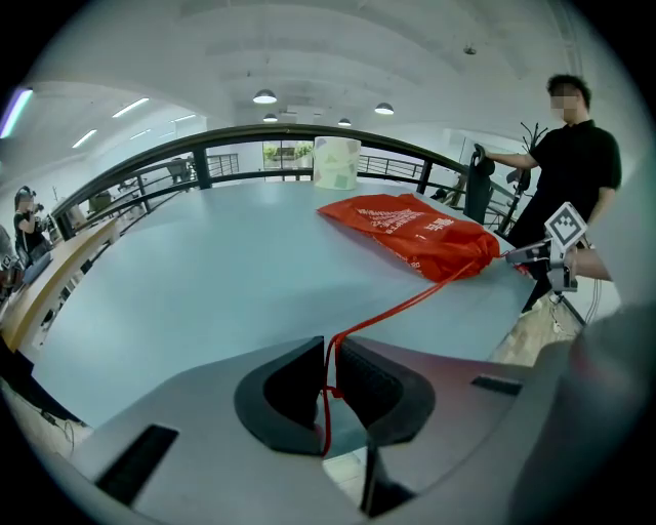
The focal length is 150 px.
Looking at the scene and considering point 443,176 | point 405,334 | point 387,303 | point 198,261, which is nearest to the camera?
point 405,334

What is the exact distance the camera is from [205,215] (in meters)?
0.308

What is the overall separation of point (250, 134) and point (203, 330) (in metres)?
0.801

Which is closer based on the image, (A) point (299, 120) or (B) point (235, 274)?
(B) point (235, 274)

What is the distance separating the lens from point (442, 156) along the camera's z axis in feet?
2.899

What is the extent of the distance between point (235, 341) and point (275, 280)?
0.076m

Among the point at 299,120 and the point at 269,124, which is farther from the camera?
the point at 299,120

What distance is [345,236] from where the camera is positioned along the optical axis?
25.5 cm

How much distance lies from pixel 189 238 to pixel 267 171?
0.629 m

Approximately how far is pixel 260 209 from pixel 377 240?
27.8cm

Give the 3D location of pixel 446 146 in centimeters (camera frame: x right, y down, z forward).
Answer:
(339.6, -325.0, 319.1)

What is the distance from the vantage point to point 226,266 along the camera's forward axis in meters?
0.177

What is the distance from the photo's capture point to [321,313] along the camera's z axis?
0.448ft

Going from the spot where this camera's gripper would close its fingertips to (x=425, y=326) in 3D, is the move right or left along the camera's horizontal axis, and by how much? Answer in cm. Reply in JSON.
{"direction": "right", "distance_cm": 8.6}

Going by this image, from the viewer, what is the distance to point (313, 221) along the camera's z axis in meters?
0.295

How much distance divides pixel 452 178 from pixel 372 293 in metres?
4.732

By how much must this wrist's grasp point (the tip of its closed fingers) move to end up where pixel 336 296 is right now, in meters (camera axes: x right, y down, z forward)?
(0.000, -0.015, 0.043)

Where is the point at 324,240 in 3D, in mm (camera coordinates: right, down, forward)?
(-6, -29, 241)

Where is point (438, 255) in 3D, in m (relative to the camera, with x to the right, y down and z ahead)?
(0.126, -0.003, 0.156)

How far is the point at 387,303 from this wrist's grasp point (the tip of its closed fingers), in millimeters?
67

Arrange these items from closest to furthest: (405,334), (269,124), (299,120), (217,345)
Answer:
(217,345) → (405,334) → (269,124) → (299,120)

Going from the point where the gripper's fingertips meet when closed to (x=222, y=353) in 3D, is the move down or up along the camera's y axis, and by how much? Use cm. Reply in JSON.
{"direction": "down", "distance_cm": 2.1}

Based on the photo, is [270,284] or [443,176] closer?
[270,284]

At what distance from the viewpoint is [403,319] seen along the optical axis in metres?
0.134

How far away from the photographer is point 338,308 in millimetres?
143

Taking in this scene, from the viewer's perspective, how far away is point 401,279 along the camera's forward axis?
17.9cm

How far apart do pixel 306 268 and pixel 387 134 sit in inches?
240.14
